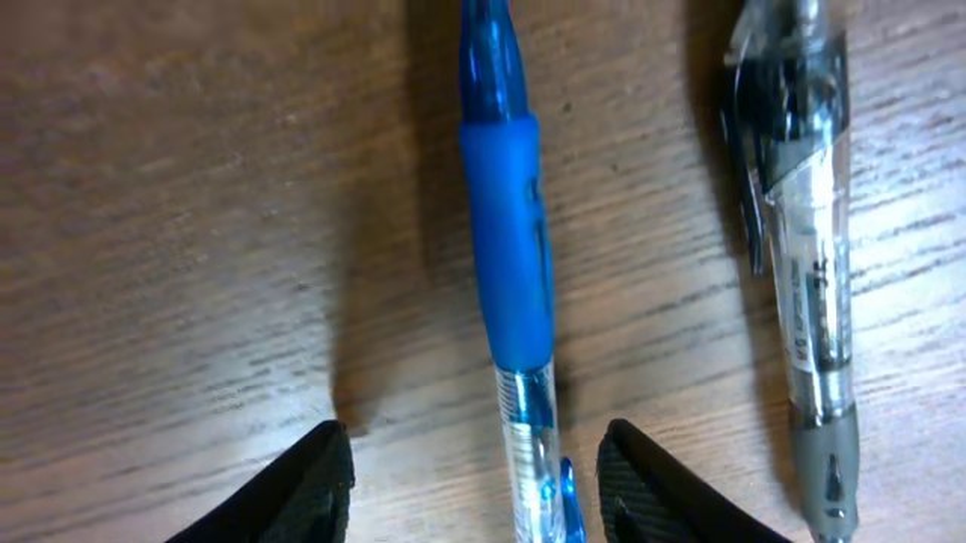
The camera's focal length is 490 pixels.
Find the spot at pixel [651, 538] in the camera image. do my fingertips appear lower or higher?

In the camera image, the fingertips appear higher than the spot at pixel [651, 538].

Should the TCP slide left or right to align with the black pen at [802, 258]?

Easy: right.

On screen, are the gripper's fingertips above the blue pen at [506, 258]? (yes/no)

No.

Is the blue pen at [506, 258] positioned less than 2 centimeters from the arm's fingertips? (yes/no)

no

